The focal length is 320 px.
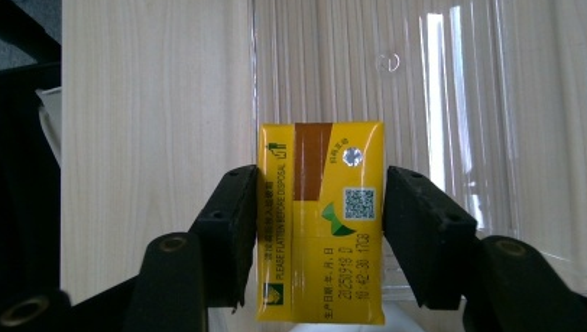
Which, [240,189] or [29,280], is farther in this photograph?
[29,280]

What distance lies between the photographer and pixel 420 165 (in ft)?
0.679

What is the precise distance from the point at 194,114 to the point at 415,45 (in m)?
0.159

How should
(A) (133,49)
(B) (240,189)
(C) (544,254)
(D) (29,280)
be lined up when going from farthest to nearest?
(D) (29,280) → (A) (133,49) → (C) (544,254) → (B) (240,189)

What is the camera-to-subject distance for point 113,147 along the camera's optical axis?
222mm

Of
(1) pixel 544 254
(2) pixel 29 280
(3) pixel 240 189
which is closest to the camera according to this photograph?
(3) pixel 240 189

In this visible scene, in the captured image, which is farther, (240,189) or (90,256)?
(90,256)

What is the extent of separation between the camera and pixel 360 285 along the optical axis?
0.086 meters

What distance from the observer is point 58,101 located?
0.331 m

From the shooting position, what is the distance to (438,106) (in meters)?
0.209

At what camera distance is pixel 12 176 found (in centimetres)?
28.8

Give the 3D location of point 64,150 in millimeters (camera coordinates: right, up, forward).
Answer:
(-166, 11, 224)

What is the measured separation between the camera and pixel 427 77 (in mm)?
211

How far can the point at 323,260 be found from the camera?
97mm

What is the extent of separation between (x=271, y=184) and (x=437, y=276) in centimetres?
4.6

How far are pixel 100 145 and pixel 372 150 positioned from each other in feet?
0.688

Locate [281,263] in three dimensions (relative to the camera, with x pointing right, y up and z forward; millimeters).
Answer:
(-3, -27, 88)

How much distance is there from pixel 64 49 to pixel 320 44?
18.9 centimetres

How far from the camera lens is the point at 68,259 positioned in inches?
8.61

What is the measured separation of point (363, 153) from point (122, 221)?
19.4 centimetres

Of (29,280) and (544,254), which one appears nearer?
(544,254)

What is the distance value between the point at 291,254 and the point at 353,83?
155mm

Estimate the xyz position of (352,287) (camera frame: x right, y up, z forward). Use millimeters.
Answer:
(16, -34, 86)
